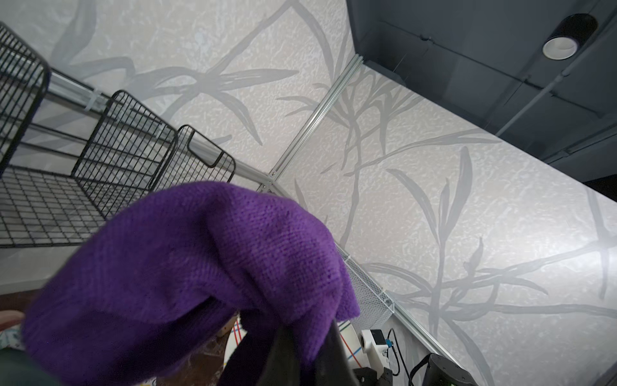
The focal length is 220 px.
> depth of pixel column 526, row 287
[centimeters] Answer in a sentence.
Pixel column 526, row 287 sits about 57.5 cm away.
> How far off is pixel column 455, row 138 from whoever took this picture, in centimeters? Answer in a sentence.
The depth is 68.8 cm.
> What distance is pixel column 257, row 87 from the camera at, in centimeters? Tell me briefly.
Somewhere near 58.4 cm.
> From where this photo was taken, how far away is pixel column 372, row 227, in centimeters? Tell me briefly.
73.2 cm from the camera.
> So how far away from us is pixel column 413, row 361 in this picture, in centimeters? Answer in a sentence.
I'd say 62.9 cm.
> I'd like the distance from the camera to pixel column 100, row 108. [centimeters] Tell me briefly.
33.6 cm from the camera.
